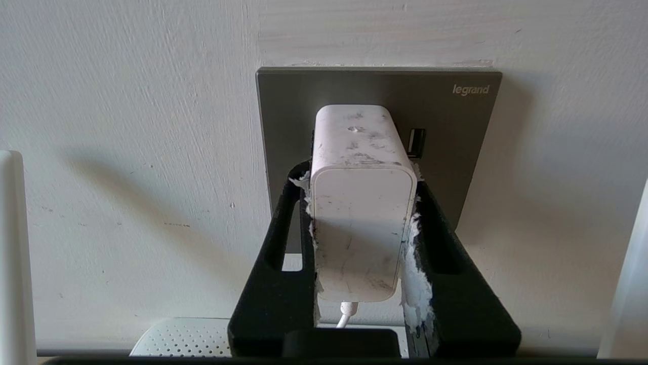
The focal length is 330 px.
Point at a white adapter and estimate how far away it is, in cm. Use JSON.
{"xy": [363, 176], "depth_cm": 9.4}
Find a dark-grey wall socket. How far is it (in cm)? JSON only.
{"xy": [433, 99], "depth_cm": 12.5}
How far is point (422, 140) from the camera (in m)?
0.134
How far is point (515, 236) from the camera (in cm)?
17.5
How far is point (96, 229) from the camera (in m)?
0.175
